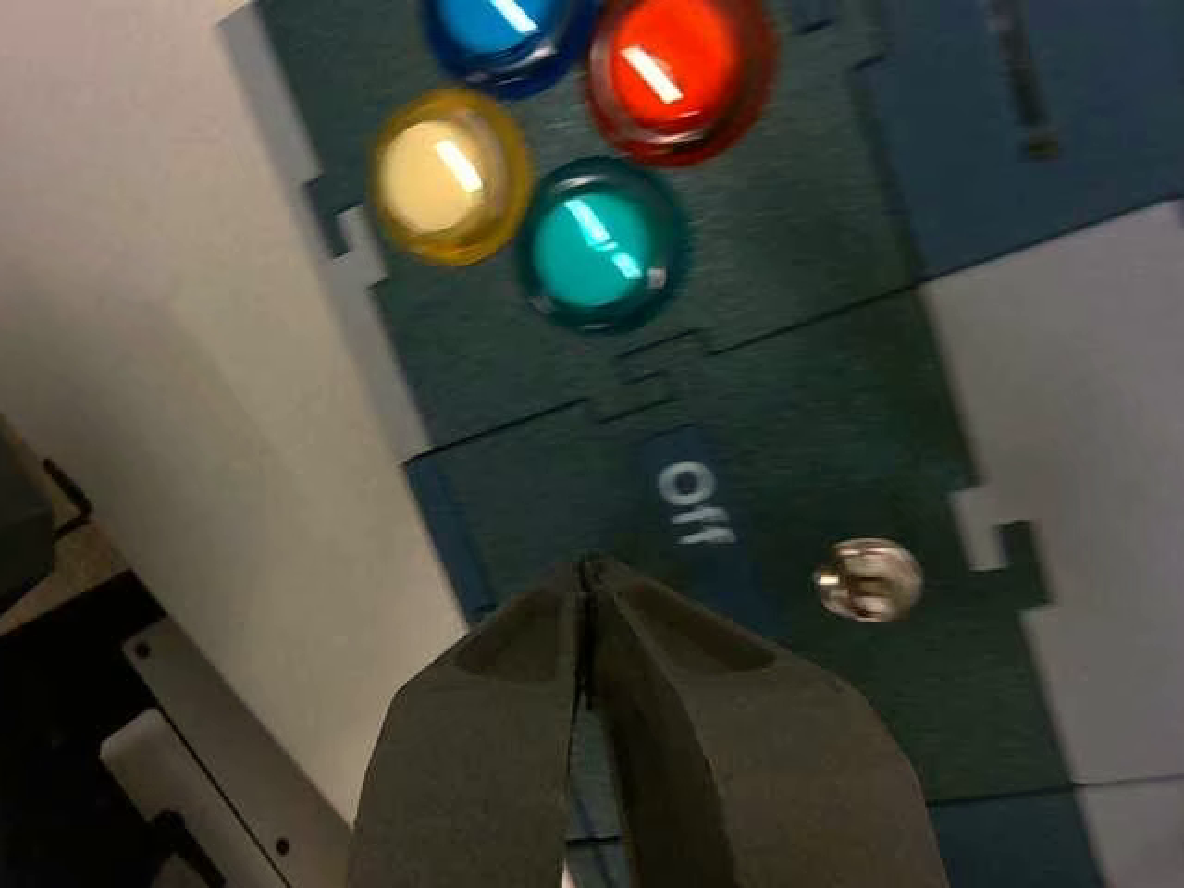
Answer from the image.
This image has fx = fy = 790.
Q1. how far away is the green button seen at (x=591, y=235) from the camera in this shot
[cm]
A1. 14.0

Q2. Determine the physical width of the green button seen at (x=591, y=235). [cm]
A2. 2.1

